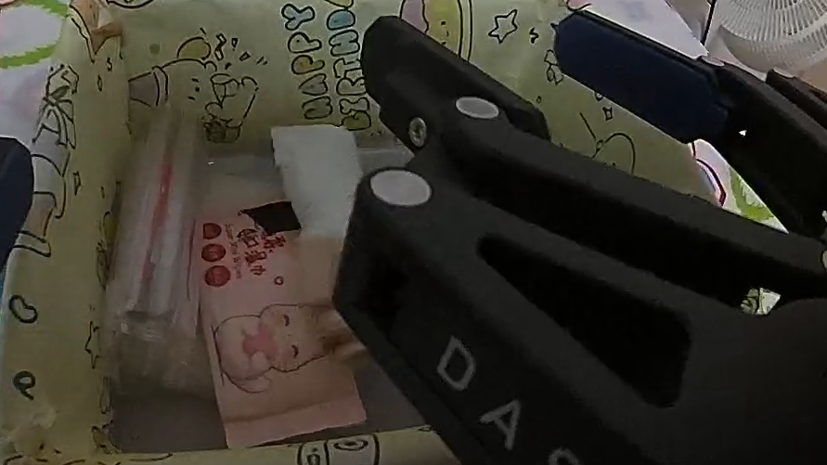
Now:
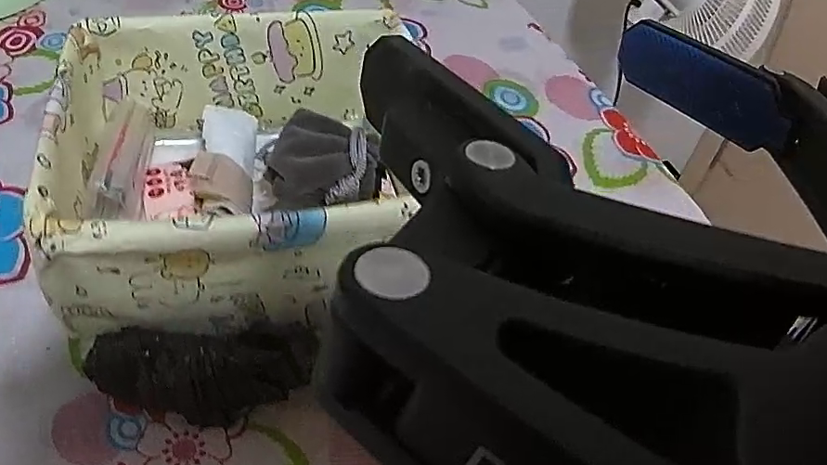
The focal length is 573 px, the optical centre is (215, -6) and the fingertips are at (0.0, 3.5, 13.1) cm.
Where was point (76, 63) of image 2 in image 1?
[85, 63]
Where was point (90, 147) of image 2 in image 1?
[108, 195]
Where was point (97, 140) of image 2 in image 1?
[121, 175]
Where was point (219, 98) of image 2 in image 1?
[312, 105]
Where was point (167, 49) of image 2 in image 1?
[237, 32]
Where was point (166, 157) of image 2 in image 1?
[229, 197]
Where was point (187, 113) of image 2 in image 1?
[257, 123]
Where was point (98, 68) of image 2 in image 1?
[121, 60]
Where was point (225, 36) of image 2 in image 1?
[334, 12]
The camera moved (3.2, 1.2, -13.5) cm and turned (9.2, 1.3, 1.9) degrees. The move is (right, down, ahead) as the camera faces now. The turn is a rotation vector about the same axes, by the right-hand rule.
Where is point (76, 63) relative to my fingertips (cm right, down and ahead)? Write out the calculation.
Match in image 1: (85, 63)
Lens distortion: small
Corrected for the turn = (85, 63) rotated by (-9.2, -1.3, -1.9) degrees = (71, 164)
Shift in y = 164 - 63 = 101 px
Pixels from centre = 164 - (-6) = 170 px
Depth = (focal length * move down - pixels from centre * move ahead) / shift = (573 * 1.2 - 170 * (-13.5)) / 101 = (687.6 - (-2295)) / 101 = 2982.6 / 101 = 29.5 cm
Right of the camera ≈ -7.4 cm
Down from the camera ≈ 3.7 cm
From the fingertips = (right, down, depth) - fingertips = (-7.4, 3.7, 29.5) - (0.0, 3.5, 13.1) = (-7.4, 0.2, 16.4) cm
Between the fingers? no
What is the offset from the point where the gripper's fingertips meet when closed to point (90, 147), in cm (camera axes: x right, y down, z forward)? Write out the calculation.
Match in image 1: (108, 195)
Lens distortion: small
Corrected for the turn = (108, 195) rotated by (-9.2, -1.3, -1.9) degrees = (95, 311)
Shift in y = 311 - 147 = 164 px
Pixels from centre = 311 - (-6) = 317 px
Depth = (focal length * move down - pixels from centre * move ahead) / shift = (573 * 1.2 - 317 * (-13.5)) / 164 = (687.6 - (-4279.5)) / 164 = 4967.1 / 164 = 30.3 cm
Right of the camera ≈ -6.9 cm
Down from the camera ≈ 8.4 cm
From the fingertips = (right, down, depth) - fingertips = (-6.9, 8.4, 30.3) - (0.0, 3.5, 13.1) = (-6.9, 4.9, 17.2) cm
Between the fingers? no
